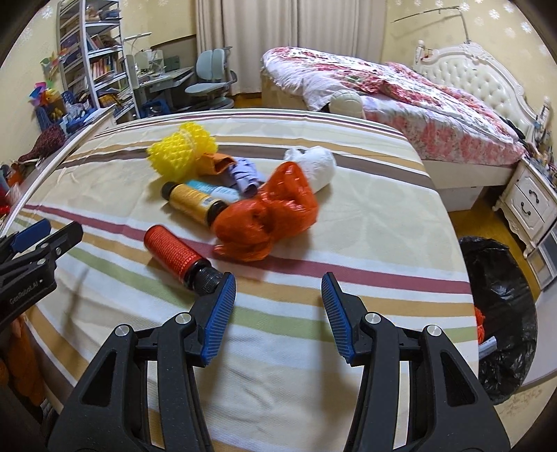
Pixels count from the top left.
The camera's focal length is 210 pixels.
distance from camera to pixel (186, 200) - 159 mm
pixel (112, 329) depth - 102 mm
viewer distance to pixel (362, 225) - 168 mm
viewer distance to pixel (248, 122) - 315 mm
farther item, pixel (409, 101) vs pixel (303, 63) - Pixel (303, 63)
camera range to pixel (303, 155) - 174 mm
